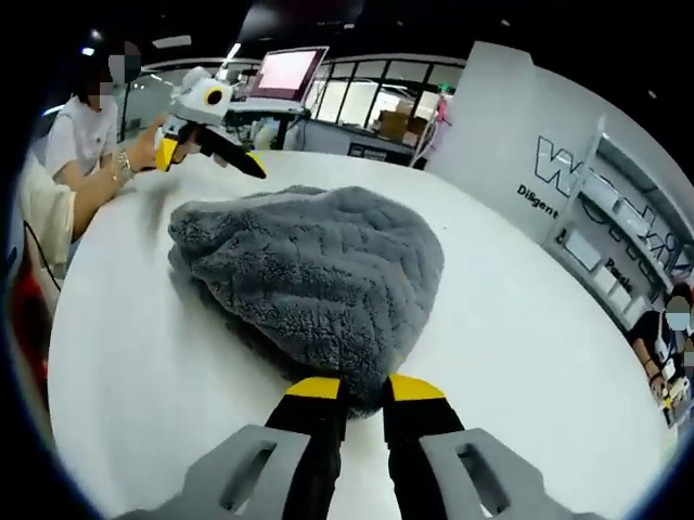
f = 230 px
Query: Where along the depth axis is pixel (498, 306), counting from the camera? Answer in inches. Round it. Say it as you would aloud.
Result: Ten inches.
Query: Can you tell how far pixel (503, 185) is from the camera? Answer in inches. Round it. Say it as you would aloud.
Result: Seventy-nine inches.
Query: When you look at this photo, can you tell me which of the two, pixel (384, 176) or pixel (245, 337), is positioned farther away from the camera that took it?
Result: Pixel (384, 176).
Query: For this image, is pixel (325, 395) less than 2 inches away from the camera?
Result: No.
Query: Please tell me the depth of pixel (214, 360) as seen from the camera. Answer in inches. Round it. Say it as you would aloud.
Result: Five inches.
